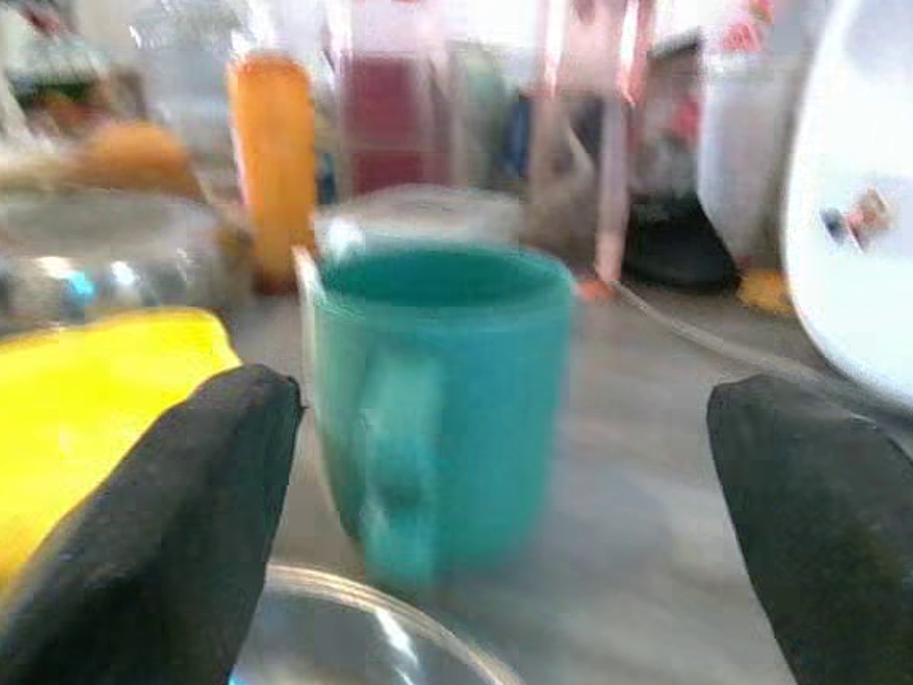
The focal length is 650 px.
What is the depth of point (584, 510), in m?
0.23
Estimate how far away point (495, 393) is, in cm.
15.4
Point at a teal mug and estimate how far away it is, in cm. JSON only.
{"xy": [434, 401], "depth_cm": 14.3}
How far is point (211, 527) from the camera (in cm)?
6.7
